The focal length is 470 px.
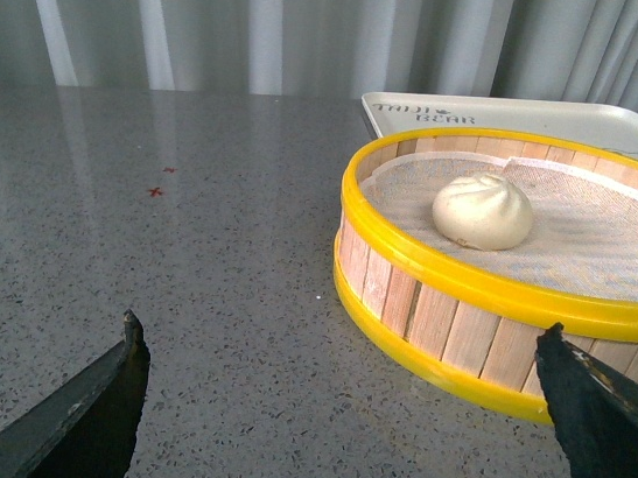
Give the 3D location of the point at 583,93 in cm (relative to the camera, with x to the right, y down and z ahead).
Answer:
(39.8, -21.8, 72.0)

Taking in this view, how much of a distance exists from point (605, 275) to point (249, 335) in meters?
0.207

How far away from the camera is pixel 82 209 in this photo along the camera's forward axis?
1.167ft

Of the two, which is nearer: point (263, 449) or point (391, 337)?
point (263, 449)

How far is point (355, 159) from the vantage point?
0.299m

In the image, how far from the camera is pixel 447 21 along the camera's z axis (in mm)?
679

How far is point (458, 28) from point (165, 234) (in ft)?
1.792

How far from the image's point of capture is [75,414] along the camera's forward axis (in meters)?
0.070

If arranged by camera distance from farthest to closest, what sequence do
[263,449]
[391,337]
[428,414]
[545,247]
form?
[545,247] > [391,337] > [428,414] > [263,449]

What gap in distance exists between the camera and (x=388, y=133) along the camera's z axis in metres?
0.569

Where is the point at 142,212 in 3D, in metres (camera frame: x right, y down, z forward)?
(-0.138, -0.021, 0.358)

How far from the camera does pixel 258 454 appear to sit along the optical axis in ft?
0.617

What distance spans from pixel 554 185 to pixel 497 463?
0.797 ft

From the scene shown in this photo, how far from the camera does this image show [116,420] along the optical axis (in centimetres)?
8.1

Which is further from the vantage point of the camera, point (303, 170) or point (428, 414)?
point (303, 170)

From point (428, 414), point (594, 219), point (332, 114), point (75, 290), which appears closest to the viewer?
point (428, 414)

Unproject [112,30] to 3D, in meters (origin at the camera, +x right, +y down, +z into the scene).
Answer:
(-0.293, -0.296, 0.651)

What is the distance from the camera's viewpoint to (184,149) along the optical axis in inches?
18.85

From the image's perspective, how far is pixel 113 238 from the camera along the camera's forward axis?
0.324 m

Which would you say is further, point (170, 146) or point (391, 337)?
point (170, 146)

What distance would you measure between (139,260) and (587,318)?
25.3cm

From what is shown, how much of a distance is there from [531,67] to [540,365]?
2.370 feet

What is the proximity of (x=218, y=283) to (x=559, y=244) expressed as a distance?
0.217 m
